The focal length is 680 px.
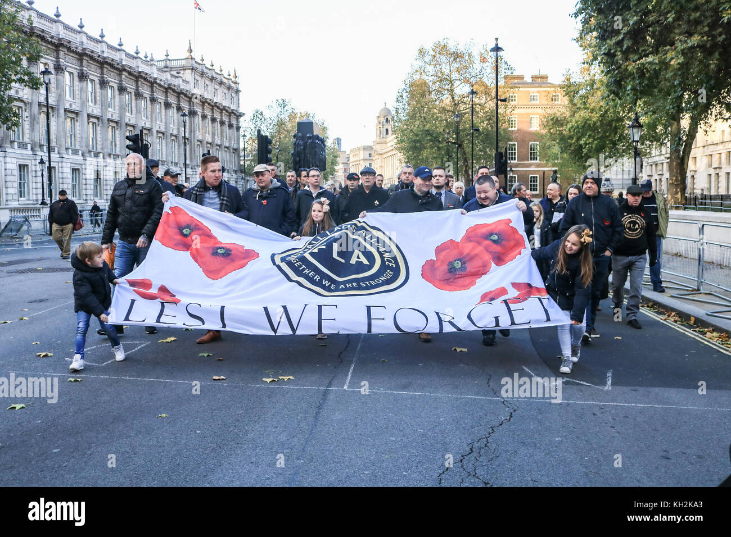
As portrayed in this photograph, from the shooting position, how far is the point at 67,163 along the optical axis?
183 feet

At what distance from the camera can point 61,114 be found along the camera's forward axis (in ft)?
182

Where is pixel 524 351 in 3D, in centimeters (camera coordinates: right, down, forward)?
(186, 97, 800)

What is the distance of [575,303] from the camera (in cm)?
734

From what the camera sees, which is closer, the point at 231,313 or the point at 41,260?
the point at 231,313

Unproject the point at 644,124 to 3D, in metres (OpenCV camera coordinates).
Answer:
(16.16, -8.35, 39.59)

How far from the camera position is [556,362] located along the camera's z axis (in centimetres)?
746

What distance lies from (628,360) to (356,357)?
3.02m

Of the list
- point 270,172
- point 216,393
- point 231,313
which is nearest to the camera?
point 216,393

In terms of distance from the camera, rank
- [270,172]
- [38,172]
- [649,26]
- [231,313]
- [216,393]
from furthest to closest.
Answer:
[38,172] → [649,26] → [270,172] → [231,313] → [216,393]

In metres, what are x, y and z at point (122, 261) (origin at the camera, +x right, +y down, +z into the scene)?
(-3.12, -0.09, 8.78)

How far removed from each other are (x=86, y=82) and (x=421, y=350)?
60694mm

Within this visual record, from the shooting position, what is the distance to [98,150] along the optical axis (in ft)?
202

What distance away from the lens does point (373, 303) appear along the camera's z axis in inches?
296

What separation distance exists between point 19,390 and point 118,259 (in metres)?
2.85

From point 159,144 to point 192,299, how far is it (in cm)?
7521

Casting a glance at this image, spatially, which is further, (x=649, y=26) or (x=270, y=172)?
(x=649, y=26)

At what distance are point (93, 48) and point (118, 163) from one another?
10.6 meters

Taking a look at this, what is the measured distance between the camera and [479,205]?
873 cm

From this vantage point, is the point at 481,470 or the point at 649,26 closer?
the point at 481,470
